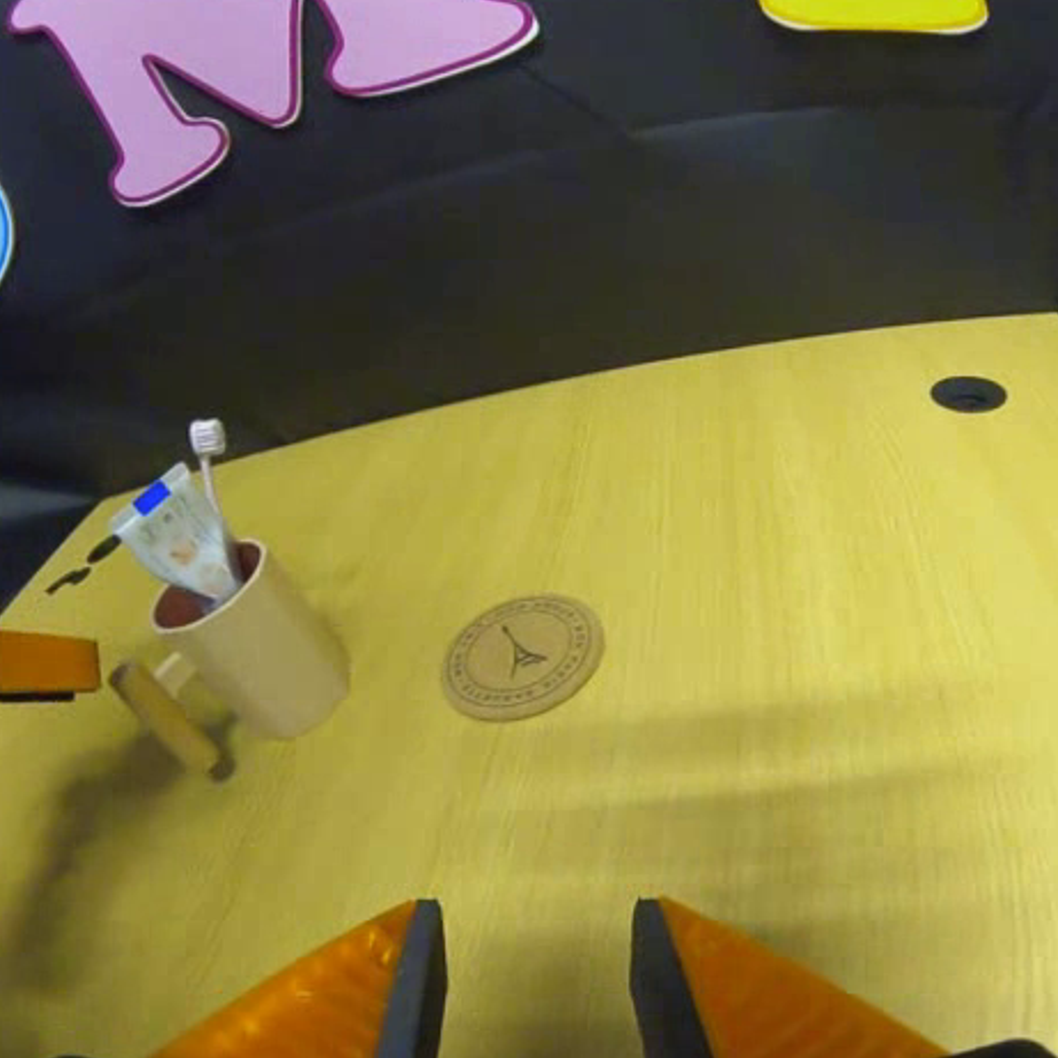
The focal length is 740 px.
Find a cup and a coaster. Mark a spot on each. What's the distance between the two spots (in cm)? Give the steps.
Cup: pixel (265, 652), depth ≈ 38.1 cm
Coaster: pixel (522, 657), depth ≈ 38.7 cm
Difference in the image plane ≈ 13.9 cm
Depth difference = 38.7 − 38.1 = 0.6 cm
Distance = √(difference in the image plane² + depth difference²) = √(13.9² + 0.6²) = 13.9 cm
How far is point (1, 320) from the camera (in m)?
0.57
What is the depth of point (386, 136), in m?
0.44
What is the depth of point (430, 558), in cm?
49.6
